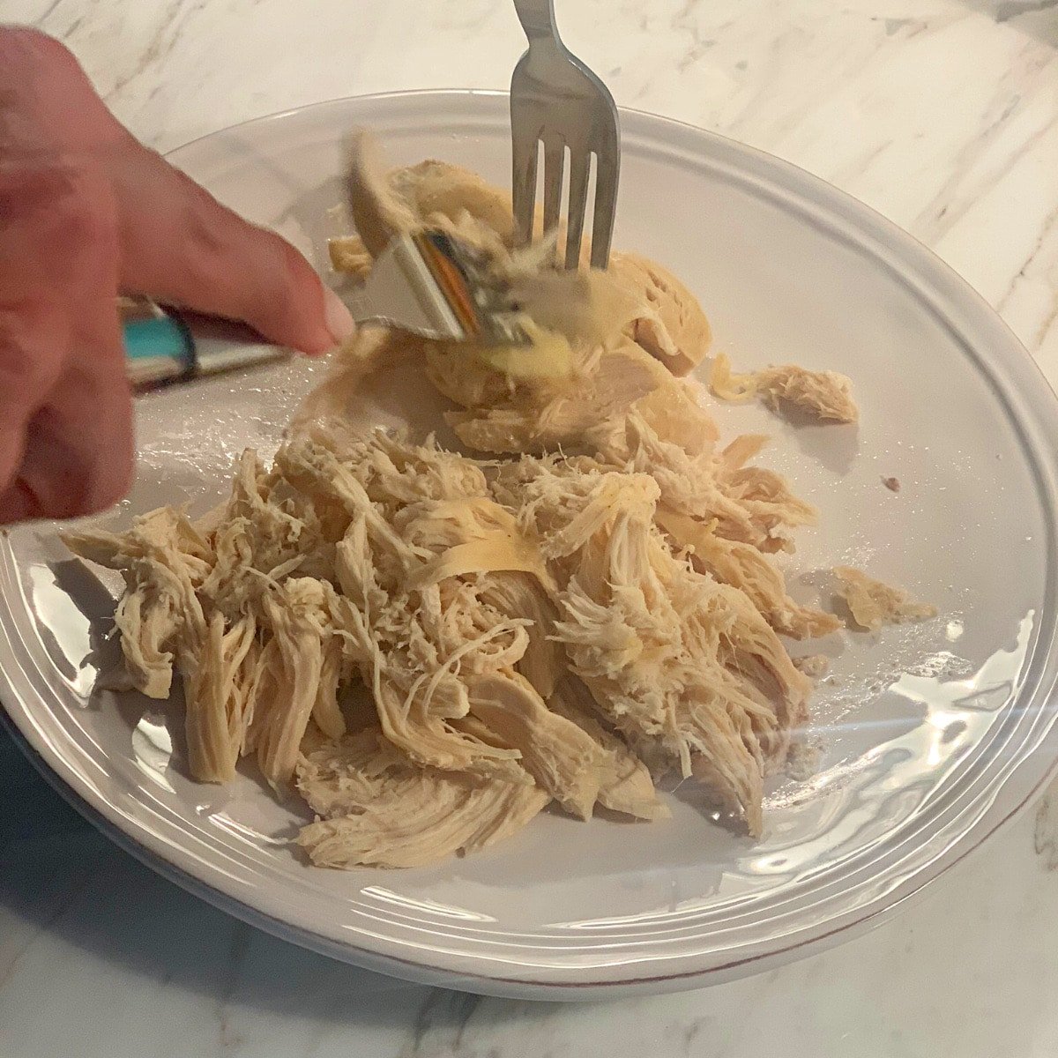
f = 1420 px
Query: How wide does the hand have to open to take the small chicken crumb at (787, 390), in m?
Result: 0.012 m.
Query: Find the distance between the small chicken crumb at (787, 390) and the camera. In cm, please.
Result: 36.1 cm.
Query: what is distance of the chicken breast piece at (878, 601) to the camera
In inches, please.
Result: 13.2 in.
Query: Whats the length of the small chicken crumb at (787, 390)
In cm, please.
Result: 3.7 cm.
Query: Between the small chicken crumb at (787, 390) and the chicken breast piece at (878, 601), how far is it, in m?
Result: 0.061 m.
